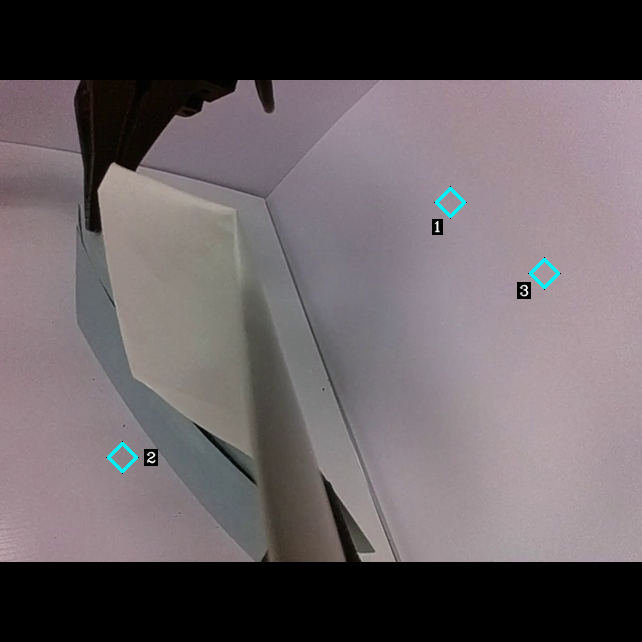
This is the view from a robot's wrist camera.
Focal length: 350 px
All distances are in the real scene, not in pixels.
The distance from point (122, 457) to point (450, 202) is 60.1cm.
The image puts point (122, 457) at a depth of 34.7cm.
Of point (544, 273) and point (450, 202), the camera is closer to point (544, 273).
